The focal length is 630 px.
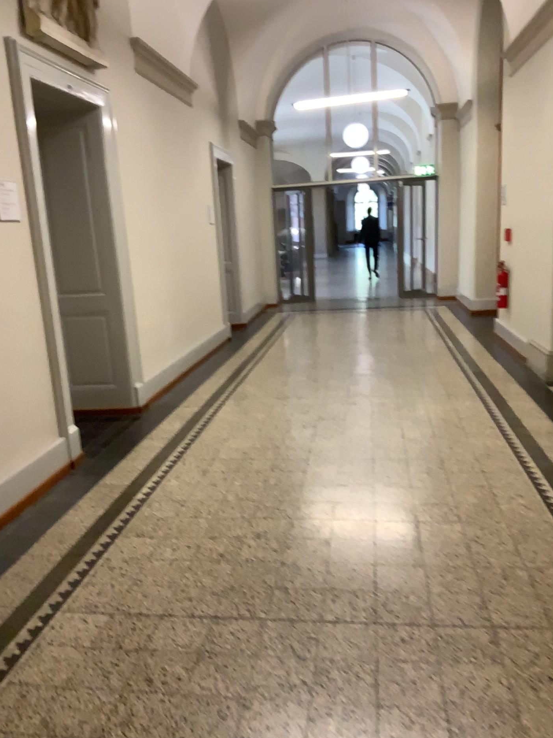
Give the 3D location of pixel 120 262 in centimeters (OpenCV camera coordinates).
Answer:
(-121, -83, 491)

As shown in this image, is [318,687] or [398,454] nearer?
[318,687]

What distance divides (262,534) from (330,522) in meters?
0.34

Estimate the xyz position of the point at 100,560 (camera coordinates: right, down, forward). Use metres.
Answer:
(-0.78, 0.85, 2.82)

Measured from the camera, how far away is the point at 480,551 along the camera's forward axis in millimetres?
2709

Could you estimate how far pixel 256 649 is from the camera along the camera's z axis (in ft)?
7.15

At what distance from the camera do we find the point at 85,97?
425cm

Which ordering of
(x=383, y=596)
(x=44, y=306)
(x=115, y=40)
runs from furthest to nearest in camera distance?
(x=115, y=40) > (x=44, y=306) > (x=383, y=596)

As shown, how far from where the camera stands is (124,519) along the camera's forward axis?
321 centimetres

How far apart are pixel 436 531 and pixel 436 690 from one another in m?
1.03

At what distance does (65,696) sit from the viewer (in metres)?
2.01

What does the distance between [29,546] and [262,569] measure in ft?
3.79

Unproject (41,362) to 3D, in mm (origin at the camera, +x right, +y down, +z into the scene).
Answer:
(-1366, -36, 3670)

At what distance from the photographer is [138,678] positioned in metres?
2.06

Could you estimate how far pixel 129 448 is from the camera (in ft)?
14.1

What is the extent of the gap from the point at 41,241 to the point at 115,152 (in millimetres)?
1381

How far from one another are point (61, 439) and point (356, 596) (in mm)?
2161

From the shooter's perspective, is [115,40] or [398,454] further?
[115,40]

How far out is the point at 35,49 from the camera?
3704 mm

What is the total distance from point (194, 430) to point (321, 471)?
1.24 meters

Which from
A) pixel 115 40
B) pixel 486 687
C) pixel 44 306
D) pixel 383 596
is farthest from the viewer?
pixel 115 40

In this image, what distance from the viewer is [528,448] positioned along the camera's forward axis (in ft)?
12.7
